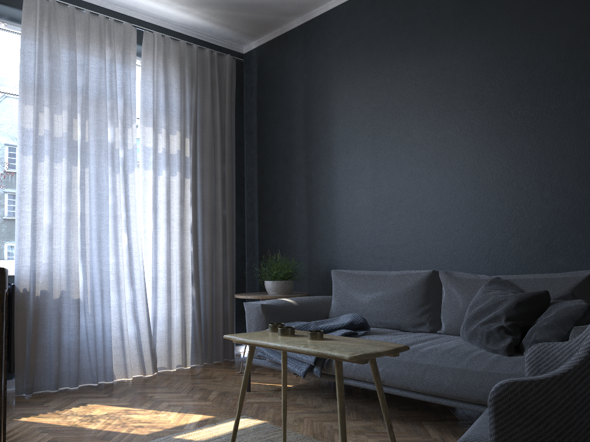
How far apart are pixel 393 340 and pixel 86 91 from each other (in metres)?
2.82

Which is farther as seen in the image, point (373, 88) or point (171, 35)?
point (171, 35)

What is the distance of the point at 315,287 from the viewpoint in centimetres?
426

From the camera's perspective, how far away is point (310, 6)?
4279mm

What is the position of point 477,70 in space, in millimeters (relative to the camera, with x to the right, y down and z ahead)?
(1165, -1012, 3255)

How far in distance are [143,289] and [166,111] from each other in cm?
148

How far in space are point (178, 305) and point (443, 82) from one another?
267 cm

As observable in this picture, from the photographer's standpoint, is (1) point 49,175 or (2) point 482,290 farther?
(1) point 49,175

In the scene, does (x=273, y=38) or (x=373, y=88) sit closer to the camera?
(x=373, y=88)

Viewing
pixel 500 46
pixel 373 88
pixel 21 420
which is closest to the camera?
pixel 21 420

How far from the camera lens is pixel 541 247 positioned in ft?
9.61

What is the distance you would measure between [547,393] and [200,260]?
3.51 metres

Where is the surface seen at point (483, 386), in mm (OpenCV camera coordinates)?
(795, 666, 2160)

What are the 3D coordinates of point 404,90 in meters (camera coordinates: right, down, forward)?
(0.79, -0.99, 3.66)

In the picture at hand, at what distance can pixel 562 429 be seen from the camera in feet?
3.71

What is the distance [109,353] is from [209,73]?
98.6 inches

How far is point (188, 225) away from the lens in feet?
14.1

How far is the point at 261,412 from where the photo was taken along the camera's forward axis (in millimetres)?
2911

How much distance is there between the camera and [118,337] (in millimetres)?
3830

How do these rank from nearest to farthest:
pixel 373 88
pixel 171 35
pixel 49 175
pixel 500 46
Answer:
pixel 500 46
pixel 49 175
pixel 373 88
pixel 171 35

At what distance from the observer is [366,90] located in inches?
155

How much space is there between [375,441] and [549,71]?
2250 millimetres

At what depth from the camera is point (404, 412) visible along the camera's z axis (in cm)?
288
